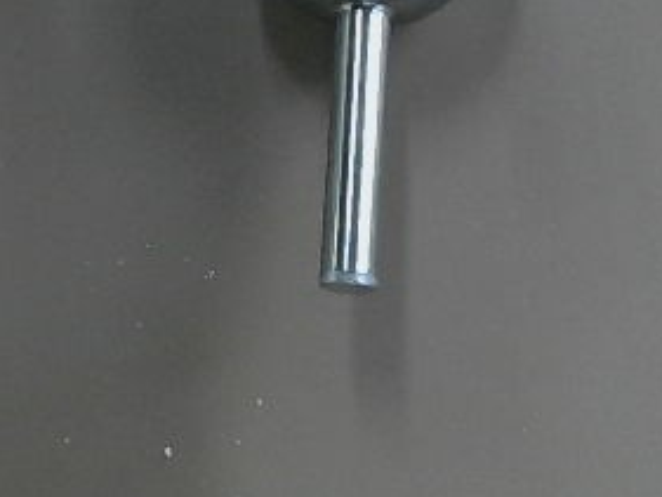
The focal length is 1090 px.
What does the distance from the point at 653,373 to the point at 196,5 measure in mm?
215

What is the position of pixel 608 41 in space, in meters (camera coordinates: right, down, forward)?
(0.102, -0.076, 0.397)

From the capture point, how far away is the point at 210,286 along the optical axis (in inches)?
15.69

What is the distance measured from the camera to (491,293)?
1.281ft

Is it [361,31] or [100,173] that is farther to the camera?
[100,173]

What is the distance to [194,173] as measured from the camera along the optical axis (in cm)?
40.4

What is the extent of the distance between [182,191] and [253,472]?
4.13 inches

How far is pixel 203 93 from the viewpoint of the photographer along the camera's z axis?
40.7 centimetres

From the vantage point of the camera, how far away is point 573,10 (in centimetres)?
40.0

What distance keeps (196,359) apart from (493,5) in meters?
0.17

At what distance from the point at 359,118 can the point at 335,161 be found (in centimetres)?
1.5

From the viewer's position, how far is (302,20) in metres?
0.41

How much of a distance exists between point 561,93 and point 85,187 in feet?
0.58

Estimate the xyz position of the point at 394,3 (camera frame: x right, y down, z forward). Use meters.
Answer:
(0.021, -0.080, 0.358)

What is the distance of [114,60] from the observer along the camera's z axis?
41.1 cm

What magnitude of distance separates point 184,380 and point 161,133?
9.1 centimetres

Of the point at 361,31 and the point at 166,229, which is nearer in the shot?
the point at 361,31

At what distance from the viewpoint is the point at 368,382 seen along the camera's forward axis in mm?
390

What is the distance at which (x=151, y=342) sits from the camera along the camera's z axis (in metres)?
0.40

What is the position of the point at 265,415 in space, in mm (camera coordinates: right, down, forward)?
(-24, 60, 392)
